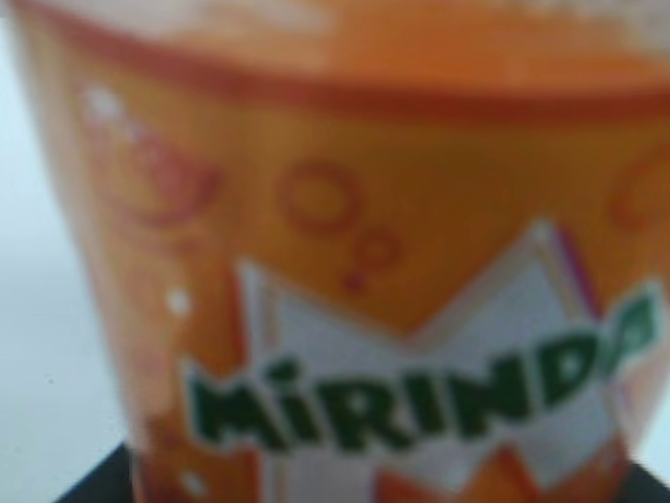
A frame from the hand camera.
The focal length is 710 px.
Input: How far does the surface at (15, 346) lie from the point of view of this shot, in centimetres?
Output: 22.9 cm
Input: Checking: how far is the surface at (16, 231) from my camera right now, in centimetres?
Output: 26.0 cm
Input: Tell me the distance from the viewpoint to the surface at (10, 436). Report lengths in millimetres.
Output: 209 mm
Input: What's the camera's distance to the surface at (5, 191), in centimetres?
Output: 27.2 cm
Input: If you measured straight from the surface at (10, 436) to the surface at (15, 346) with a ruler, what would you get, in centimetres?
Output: 3.1 cm
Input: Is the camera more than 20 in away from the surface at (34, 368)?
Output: no
